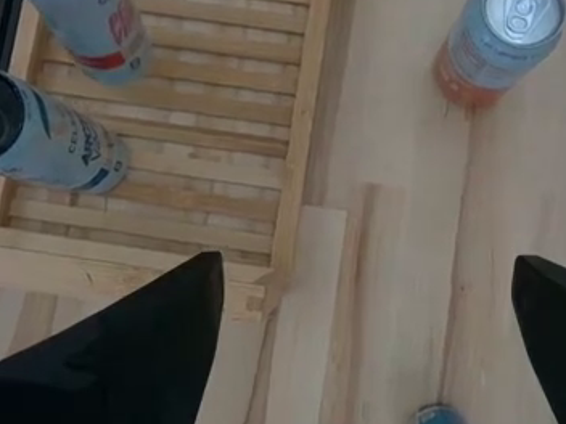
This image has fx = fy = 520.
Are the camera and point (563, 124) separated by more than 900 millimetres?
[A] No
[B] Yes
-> A
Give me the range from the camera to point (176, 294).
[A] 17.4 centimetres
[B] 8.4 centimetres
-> B
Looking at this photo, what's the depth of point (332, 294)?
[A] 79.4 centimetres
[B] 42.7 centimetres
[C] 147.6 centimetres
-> B
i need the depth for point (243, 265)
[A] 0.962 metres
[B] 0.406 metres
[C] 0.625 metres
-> B
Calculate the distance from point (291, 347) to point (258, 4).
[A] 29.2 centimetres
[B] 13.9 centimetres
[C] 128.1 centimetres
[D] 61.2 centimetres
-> A
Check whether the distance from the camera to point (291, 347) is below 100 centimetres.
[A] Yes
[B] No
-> A
